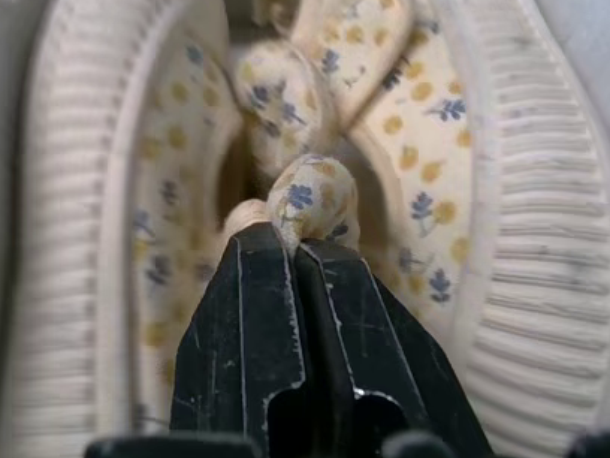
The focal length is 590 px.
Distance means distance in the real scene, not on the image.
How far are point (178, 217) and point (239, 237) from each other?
1.2 cm

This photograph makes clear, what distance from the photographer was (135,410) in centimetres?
8.4

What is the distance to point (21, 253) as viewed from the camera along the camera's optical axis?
0.095 metres

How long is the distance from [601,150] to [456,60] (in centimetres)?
3.6

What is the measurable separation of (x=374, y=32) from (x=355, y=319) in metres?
0.087

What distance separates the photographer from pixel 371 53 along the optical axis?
0.138 meters

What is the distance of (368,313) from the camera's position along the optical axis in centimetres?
7.9

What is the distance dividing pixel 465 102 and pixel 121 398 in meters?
0.089

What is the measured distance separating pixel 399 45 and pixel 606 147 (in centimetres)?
4.9

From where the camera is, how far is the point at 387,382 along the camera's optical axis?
6.4 cm

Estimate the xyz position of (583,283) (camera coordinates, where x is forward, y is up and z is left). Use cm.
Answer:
(10.2, -0.9, -4.6)

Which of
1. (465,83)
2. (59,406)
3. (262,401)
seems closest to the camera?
(262,401)

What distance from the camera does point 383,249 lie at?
0.120 metres

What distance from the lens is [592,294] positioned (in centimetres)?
10.1

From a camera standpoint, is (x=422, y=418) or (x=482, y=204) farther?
(x=482, y=204)

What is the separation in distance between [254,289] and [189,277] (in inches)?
1.02

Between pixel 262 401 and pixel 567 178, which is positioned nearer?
pixel 262 401

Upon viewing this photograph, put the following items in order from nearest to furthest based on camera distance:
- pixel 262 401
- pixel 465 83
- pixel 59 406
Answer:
pixel 262 401, pixel 59 406, pixel 465 83

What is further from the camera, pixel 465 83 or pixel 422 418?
pixel 465 83

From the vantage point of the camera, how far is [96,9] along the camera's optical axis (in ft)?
0.361

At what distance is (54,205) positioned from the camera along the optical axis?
0.316 ft

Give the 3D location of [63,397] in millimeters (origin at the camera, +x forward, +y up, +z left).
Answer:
(84, -25, 36)

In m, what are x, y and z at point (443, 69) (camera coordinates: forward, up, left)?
(0.132, 0.035, -0.030)
